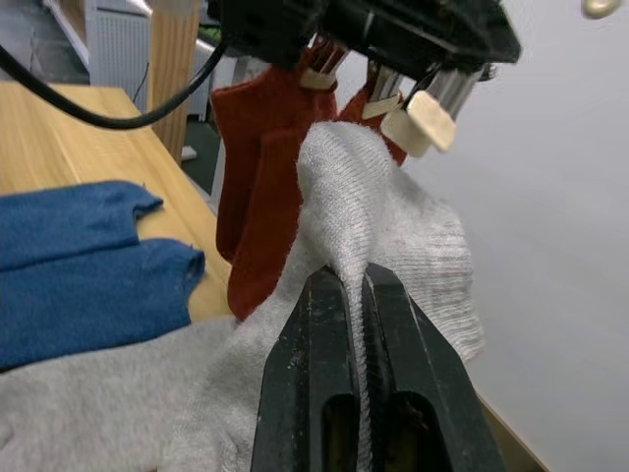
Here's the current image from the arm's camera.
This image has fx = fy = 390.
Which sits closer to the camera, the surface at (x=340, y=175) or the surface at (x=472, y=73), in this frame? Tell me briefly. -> The surface at (x=340, y=175) is closer to the camera.
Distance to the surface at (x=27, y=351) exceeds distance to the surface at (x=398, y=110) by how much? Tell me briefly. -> Roughly 3.3 inches farther from the camera.
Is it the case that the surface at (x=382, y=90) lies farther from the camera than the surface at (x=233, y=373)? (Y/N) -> Y
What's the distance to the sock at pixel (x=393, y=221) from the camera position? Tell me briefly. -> 4.7 inches.
